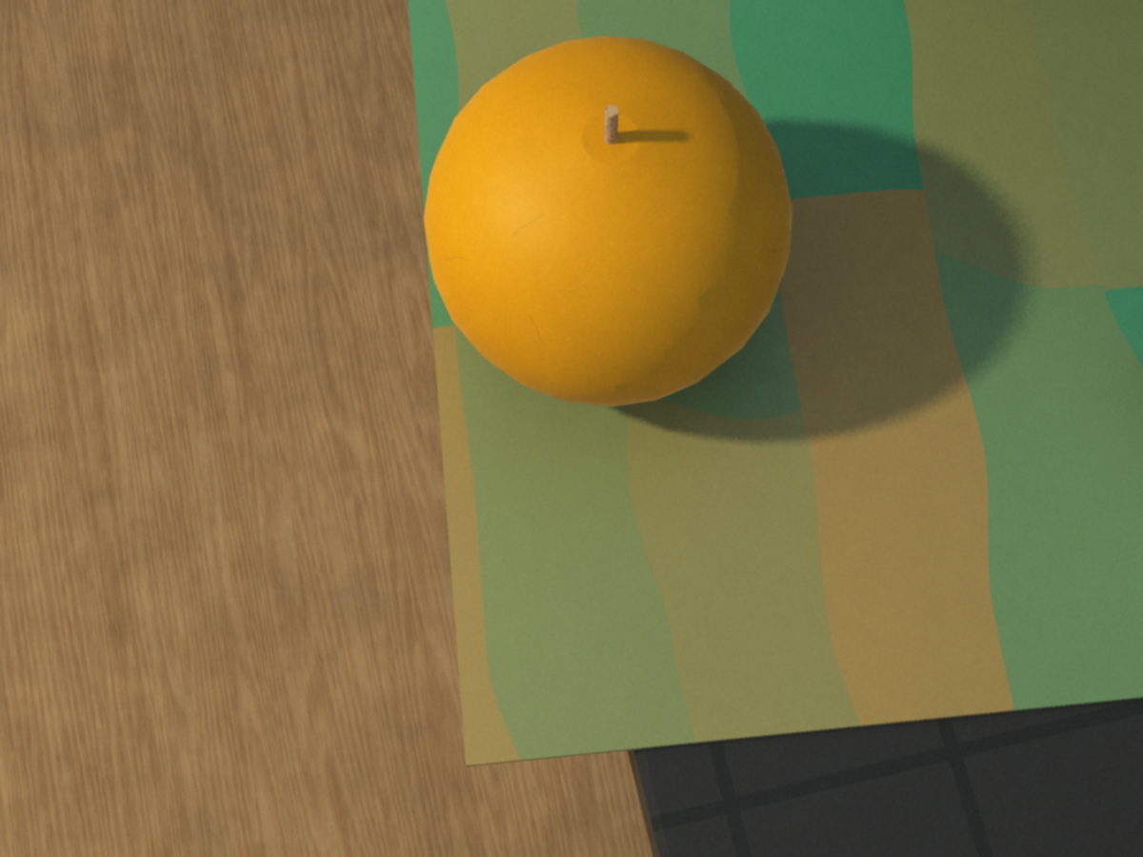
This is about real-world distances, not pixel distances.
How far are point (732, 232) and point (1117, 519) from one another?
11.5 centimetres

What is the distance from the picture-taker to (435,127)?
1.255 feet

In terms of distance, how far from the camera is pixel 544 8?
393 millimetres

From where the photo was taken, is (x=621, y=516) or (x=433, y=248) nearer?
(x=433, y=248)

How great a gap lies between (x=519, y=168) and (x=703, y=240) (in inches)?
1.49

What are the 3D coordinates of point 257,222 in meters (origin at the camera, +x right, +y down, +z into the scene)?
(-0.274, -0.180, 1.377)

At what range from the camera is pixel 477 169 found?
0.307 m

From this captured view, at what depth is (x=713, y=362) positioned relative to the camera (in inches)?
12.71

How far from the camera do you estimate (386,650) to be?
1251 mm

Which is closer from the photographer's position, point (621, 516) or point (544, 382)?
point (544, 382)

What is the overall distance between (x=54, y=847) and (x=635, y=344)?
1039 millimetres

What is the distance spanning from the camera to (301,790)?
1.215 metres

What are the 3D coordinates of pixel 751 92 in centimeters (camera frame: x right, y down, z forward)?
(4.4, -8.2, 38.5)

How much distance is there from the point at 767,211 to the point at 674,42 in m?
0.096

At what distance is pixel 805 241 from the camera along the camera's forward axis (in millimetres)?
372

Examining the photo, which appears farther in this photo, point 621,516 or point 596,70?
point 621,516

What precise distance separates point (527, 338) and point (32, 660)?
1.048 metres

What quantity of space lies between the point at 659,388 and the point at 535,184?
51 millimetres

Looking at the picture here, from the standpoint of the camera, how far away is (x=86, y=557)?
4.192 ft

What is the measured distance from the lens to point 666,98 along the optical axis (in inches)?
12.02

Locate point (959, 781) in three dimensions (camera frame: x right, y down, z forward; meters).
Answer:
(0.082, 0.074, 0.332)
